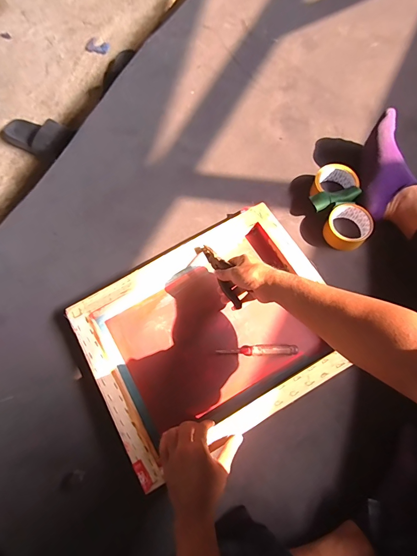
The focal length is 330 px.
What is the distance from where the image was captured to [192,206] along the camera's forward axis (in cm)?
76.4

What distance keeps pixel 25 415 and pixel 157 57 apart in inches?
35.71

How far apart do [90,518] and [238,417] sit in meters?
0.288

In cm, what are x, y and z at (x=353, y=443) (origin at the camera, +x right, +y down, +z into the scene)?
(25.1, 28.8, 57.7)

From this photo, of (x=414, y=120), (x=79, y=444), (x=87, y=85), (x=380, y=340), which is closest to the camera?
(x=380, y=340)

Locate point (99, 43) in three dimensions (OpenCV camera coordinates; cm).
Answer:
(-37.4, -80.2, 113.7)

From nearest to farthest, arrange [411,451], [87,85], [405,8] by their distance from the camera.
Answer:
[411,451]
[405,8]
[87,85]

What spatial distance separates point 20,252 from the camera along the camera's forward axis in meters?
0.724

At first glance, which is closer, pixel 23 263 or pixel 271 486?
pixel 271 486

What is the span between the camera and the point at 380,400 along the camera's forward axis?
22.69 inches

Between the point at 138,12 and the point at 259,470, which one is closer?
the point at 259,470

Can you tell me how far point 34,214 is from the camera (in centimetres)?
74.9

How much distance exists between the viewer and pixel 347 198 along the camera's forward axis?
2.297ft

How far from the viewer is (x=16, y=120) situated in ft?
3.401

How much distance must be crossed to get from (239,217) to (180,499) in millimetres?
524

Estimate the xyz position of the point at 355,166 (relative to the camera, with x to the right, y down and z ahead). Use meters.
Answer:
(0.326, -0.249, 0.738)

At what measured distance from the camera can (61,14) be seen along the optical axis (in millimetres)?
1208

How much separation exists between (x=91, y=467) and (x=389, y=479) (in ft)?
1.633

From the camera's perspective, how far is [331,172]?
73.0cm

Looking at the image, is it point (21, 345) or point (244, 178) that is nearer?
point (21, 345)

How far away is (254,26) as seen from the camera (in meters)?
0.948

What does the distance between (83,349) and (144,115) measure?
58.1 cm

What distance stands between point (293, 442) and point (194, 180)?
0.590 metres
